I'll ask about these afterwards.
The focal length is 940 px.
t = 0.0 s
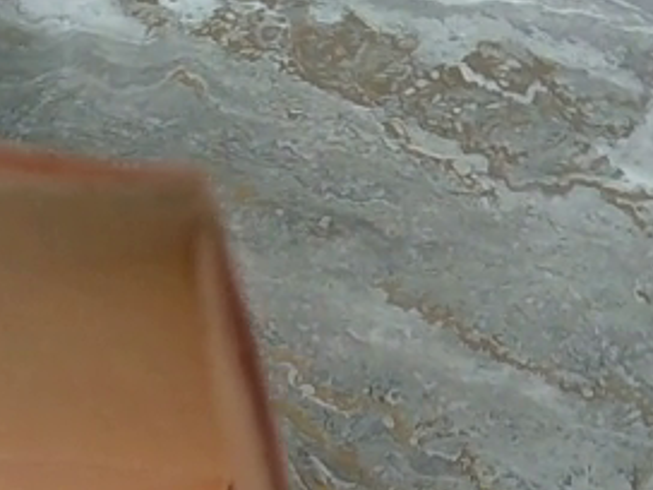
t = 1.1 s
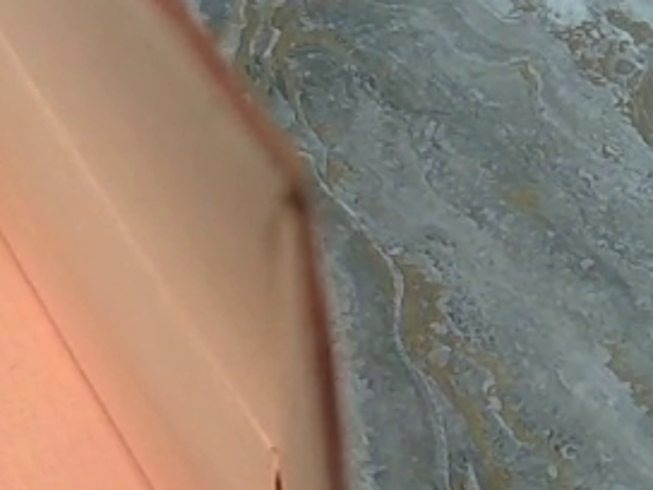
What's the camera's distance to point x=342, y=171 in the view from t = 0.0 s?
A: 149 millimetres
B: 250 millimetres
B
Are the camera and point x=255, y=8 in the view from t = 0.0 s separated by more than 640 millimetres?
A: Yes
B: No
B
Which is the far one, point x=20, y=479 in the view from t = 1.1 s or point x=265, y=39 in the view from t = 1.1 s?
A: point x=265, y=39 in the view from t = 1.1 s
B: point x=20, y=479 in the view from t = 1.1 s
A
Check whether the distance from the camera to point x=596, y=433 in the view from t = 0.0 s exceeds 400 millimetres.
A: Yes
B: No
B
